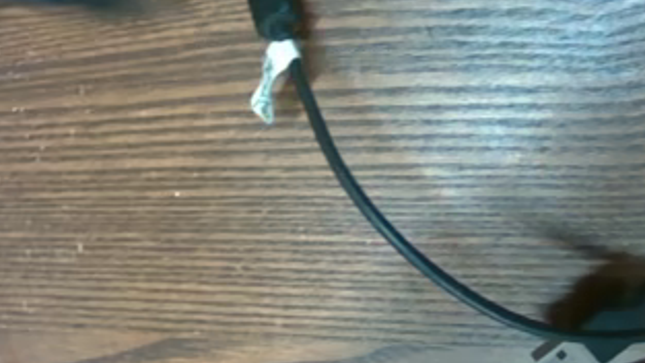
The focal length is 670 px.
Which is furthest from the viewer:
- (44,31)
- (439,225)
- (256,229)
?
(44,31)

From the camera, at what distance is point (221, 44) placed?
0.657 feet

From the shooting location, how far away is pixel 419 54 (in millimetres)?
179

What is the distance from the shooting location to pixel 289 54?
173 millimetres

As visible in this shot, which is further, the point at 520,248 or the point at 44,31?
the point at 44,31

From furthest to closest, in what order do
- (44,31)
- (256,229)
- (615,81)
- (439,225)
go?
(44,31), (256,229), (439,225), (615,81)

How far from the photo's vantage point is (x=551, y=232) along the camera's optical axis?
170 millimetres

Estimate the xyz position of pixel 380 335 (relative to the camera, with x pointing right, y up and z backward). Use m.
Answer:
(0.017, -0.045, -0.192)

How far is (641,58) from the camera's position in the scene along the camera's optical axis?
0.518ft

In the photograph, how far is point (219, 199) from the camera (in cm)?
20.6

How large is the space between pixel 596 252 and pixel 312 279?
0.08 m

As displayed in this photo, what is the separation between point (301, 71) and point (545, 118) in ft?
0.22

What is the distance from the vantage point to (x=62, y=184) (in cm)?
22.8

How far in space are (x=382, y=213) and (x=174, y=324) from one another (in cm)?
8.0

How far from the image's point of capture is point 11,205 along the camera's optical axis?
0.24 metres

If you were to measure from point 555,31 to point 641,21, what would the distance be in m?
0.02

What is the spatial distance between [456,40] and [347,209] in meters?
0.06

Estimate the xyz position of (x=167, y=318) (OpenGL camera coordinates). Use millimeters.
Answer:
(-49, -44, -219)

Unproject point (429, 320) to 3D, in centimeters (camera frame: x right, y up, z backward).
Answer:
(3.1, -3.9, -18.5)

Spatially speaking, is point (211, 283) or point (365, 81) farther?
point (211, 283)

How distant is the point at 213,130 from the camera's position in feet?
0.67

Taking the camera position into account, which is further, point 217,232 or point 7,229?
point 7,229

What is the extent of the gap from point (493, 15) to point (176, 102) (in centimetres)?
9.7
